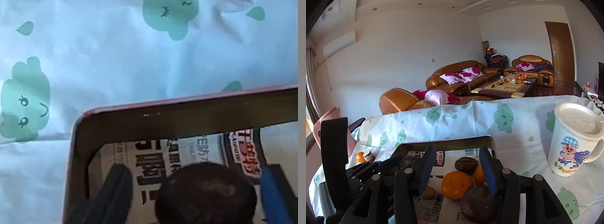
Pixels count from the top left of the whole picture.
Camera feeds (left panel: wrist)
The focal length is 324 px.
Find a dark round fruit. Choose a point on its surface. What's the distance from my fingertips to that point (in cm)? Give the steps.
Where the fingertips would meet: pixel (193, 175), depth ~ 13.1 cm
Dark round fruit: pixel (205, 202), depth ~ 10.6 cm
Ahead = object depth - fingertip depth = 10.6 - 13.1 = -2.5 cm
Right of the fingertips ~ 0.4 cm
Down from the fingertips ~ 0.4 cm
Straight-line distance = sqrt(ahead**2 + right**2 + down**2) = sqrt((-2.5)**2 + 0.4**2 + 0.4**2) = 2.6 cm
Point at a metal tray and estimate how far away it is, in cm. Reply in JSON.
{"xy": [235, 101], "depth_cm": 17.0}
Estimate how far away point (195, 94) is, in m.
0.222
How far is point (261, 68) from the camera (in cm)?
22.0
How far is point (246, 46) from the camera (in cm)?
21.9
